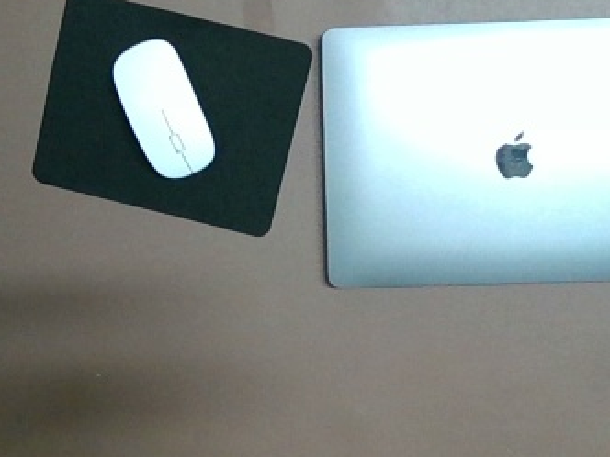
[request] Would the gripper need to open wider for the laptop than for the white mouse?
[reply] yes
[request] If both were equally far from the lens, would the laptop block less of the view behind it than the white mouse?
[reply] no
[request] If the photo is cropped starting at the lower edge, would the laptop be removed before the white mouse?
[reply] yes
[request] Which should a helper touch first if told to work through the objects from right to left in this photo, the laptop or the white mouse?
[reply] the laptop
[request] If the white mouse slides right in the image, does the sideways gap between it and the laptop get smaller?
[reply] yes
